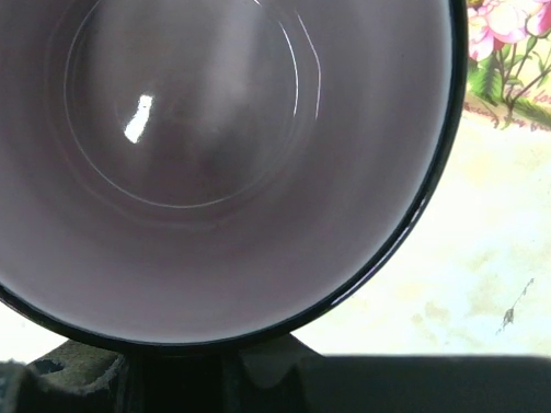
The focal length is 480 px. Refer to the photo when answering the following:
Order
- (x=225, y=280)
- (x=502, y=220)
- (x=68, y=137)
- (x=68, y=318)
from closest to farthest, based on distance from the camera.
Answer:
1. (x=68, y=318)
2. (x=225, y=280)
3. (x=68, y=137)
4. (x=502, y=220)

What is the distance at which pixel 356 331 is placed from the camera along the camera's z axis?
0.200 m

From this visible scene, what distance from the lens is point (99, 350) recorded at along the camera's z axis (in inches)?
3.04

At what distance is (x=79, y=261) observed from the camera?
0.096 m

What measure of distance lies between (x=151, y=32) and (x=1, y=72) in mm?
48

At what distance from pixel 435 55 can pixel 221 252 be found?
0.200ft

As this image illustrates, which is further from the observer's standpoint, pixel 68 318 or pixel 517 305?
pixel 517 305

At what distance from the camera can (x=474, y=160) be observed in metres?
0.184

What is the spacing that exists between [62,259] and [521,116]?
0.151m

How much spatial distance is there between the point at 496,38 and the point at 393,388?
16.4 centimetres

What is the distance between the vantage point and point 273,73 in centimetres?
13.7

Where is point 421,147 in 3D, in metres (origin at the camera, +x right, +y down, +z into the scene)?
(0.026, -0.011, 0.092)

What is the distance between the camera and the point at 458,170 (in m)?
0.185

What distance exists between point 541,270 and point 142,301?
0.170 meters

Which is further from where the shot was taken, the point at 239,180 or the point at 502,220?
the point at 502,220

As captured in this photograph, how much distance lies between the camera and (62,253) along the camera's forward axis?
9.4 centimetres

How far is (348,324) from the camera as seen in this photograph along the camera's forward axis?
0.199m

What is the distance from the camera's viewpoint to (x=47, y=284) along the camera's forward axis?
0.275 ft

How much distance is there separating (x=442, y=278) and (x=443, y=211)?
0.028 meters

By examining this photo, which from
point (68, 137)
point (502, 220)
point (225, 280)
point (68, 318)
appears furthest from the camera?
point (502, 220)

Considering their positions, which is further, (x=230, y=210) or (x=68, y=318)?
(x=230, y=210)

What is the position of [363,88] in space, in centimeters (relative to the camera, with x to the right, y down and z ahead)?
(1.9, -2.7, 11.1)

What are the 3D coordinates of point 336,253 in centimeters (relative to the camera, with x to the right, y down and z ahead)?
(1.1, 0.9, 9.5)
